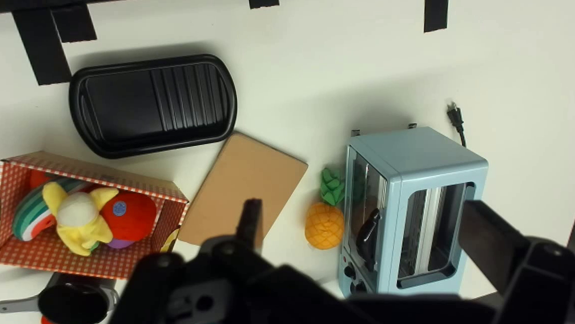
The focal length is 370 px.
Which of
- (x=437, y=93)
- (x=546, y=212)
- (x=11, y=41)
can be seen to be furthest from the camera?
(x=546, y=212)

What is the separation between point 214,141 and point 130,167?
158 millimetres

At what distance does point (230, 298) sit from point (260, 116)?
59.1 centimetres

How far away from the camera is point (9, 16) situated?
1.736 feet

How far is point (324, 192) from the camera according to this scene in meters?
0.76

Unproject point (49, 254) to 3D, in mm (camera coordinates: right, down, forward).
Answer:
(-395, 154, 611)

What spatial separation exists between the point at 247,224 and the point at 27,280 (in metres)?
0.78

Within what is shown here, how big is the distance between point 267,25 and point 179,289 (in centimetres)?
58.9

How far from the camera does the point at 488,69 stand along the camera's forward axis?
0.79 m

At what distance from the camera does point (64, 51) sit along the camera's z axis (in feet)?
1.85

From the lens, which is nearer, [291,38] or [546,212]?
[291,38]

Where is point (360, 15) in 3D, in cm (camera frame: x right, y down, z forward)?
(13.1, -26.3, 66.4)

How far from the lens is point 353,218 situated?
30.92 inches

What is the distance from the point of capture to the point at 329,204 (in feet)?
2.50

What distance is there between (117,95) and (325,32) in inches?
14.61

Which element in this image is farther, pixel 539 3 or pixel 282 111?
pixel 539 3

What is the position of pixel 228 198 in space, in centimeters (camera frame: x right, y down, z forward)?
(-11.8, 7.3, 73.6)

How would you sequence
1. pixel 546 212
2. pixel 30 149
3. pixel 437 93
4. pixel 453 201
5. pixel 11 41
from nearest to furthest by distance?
1. pixel 11 41
2. pixel 30 149
3. pixel 453 201
4. pixel 437 93
5. pixel 546 212

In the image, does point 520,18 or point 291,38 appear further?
point 520,18

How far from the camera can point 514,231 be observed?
0.13 metres

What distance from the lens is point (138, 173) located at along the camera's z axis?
2.208 feet

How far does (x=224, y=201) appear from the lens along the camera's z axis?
2.419 feet

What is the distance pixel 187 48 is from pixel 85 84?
6.66 inches
